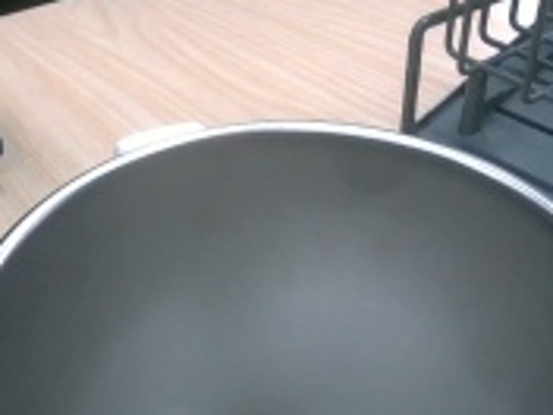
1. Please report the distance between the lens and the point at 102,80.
0.353 metres
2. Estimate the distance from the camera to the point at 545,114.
0.271 metres
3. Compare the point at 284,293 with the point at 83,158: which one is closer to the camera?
The point at 284,293
